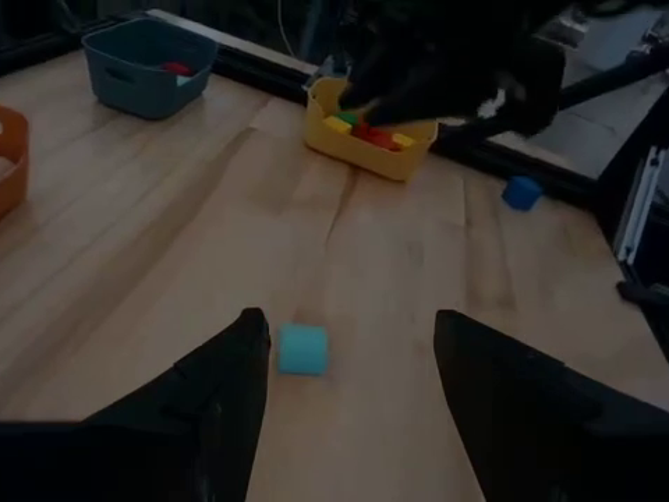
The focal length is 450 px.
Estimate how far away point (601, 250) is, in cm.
54.5
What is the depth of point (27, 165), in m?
0.330
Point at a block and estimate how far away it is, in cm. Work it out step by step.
Pixel: (303, 350)
Opposite edges: (303, 324), (303, 374)
Size in pixels = 374 - 324 = 50 px
Real size ≈ 3.2 cm
Depth = focal length · real size / size in pixels = 450 · 3.2 / 50 = 28.8 cm
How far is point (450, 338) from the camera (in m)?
0.097
